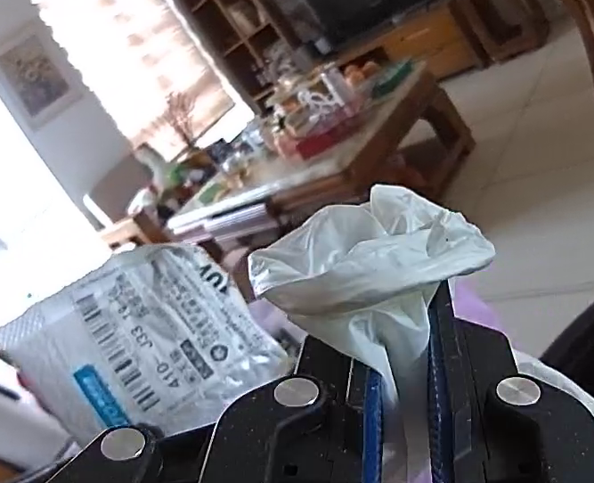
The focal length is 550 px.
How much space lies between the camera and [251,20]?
4289 mm

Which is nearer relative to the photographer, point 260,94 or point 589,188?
point 589,188

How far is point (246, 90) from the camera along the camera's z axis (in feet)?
15.461

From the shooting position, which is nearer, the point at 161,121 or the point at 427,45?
the point at 427,45

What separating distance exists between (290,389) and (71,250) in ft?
12.930

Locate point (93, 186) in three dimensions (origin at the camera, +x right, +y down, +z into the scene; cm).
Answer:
(-150.7, -35.4, 384.7)

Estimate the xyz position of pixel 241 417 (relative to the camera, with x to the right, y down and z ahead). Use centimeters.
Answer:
(-0.9, 2.8, 8.4)

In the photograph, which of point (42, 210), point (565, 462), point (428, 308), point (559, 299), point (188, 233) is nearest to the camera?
point (565, 462)

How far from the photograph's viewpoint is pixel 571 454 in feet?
0.217

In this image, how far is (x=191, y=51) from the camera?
4.501 m

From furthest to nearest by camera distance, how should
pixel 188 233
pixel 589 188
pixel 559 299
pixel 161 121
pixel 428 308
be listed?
pixel 161 121, pixel 188 233, pixel 589 188, pixel 559 299, pixel 428 308

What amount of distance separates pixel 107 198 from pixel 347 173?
242.0 cm

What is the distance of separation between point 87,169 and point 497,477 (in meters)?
4.117

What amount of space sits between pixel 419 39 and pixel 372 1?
52.5 centimetres

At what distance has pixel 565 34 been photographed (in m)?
2.726

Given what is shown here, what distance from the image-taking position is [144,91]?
13.755 ft

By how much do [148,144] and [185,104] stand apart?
47.5 cm

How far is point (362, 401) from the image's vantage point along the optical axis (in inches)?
3.64

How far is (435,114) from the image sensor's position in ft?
7.771

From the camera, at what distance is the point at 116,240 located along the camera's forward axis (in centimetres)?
361.5

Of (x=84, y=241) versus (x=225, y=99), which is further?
(x=225, y=99)

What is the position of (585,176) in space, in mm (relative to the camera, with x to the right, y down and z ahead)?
(978, -201, 1685)

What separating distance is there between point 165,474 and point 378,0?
3.891m
